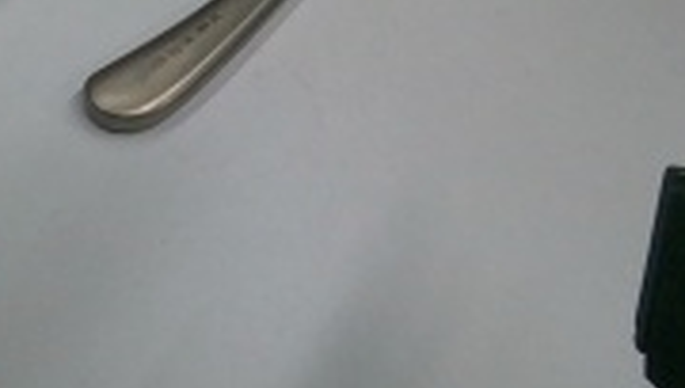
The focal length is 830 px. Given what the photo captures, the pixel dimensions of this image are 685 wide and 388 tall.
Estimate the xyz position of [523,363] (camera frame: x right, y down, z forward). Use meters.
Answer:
(0.034, 0.032, 0.169)

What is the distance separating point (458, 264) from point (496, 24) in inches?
3.05

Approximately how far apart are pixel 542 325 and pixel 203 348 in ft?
0.225

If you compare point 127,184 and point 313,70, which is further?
point 313,70

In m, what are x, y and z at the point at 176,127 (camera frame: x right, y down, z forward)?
(-0.037, -0.015, 0.179)

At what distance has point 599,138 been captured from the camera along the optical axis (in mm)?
210

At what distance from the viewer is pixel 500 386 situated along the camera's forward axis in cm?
16.5

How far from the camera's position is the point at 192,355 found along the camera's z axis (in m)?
0.151

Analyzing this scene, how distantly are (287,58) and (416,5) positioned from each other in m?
0.043

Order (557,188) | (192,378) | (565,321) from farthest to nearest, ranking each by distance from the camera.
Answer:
1. (557,188)
2. (565,321)
3. (192,378)

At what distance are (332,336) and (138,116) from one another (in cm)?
6.1

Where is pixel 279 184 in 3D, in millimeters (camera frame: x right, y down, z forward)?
(-14, -2, 178)

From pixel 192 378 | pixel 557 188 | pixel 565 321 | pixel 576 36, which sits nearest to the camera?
pixel 192 378

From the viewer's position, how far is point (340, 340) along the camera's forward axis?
161 millimetres

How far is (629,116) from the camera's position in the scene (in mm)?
217

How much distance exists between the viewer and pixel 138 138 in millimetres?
175

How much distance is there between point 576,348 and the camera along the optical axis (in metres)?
0.174

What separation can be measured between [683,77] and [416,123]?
0.259 ft

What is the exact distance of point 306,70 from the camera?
0.199 meters

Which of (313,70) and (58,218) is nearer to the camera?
(58,218)

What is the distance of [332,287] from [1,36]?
0.314ft

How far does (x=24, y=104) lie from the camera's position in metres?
0.172

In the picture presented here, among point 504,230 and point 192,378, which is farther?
point 504,230
